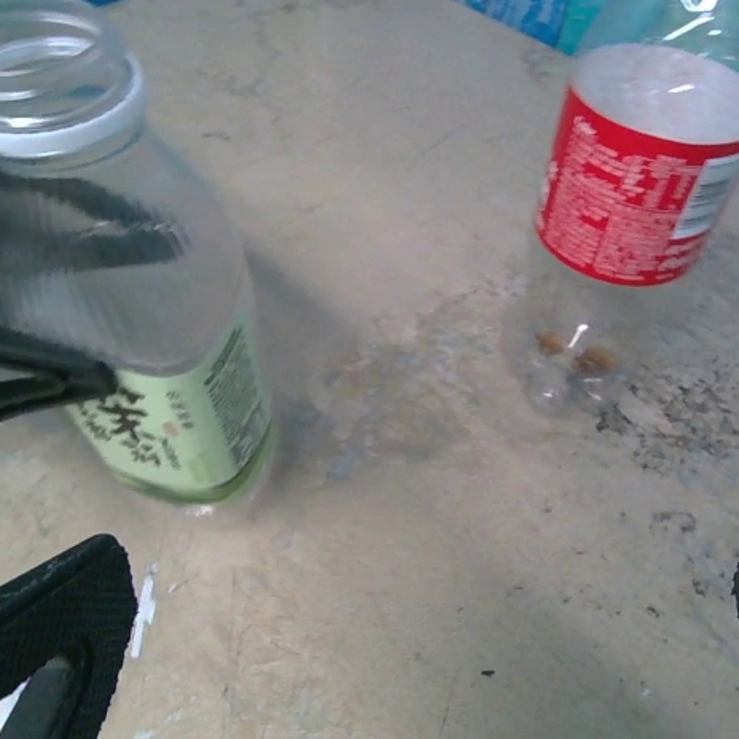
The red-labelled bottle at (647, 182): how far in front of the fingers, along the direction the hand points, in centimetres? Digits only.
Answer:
14.4
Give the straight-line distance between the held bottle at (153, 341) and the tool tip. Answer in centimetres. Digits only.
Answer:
12.3
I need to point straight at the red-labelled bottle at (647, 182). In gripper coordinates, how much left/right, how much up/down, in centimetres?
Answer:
7.2 to the right; 2.7 up
